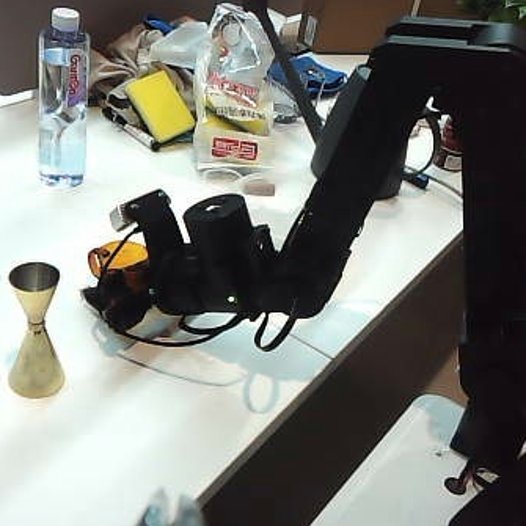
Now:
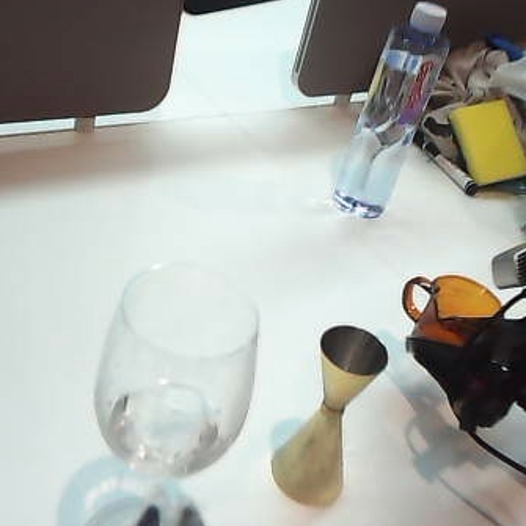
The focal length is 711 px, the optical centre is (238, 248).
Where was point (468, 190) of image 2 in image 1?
[153, 147]
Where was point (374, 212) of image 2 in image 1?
[77, 181]
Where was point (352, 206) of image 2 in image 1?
[55, 180]
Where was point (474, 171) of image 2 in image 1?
[154, 132]
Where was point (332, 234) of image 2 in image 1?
[42, 205]
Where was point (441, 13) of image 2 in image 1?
[74, 14]
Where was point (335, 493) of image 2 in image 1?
[60, 384]
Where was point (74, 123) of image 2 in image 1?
out of view
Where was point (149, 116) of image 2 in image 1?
out of view
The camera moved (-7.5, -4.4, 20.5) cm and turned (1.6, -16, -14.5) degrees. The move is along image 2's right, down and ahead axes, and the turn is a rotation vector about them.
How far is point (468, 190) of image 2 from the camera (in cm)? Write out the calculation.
Match in image 1: (153, 147)
Lens distortion: small
Corrected for the turn = (153, 147) rotated by (-1.6, 16, 14.5) degrees = (377, 173)
Shift in x = 377 - 468 = -91 px
Pixels from centre = 377 - 238 = 139 px
Depth = (focal length · move right - pixels from centre · move ahead) / shift = (711 · (-7.5) - 139 · 20.5) / (-91) = (-5332.5 - 2849.5) / (-91) = -8182 / (-91) = 89.9 cm
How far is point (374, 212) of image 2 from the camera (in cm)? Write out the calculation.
Match in image 1: (77, 181)
Lens distortion: small
Corrected for the turn = (77, 181) rotated by (-1.6, 16, 14.5) degrees = (295, 190)
Shift in x = 295 - 374 = -79 px
Pixels from centre = 295 - 238 = 57 px
Depth = (focal length · move right - pixels from centre · move ahead) / shift = (711 · (-7.5) - 57 · 20.5) / (-79) = (-5332.5 - 1168.5) / (-79) = -6501 / (-79) = 82.3 cm
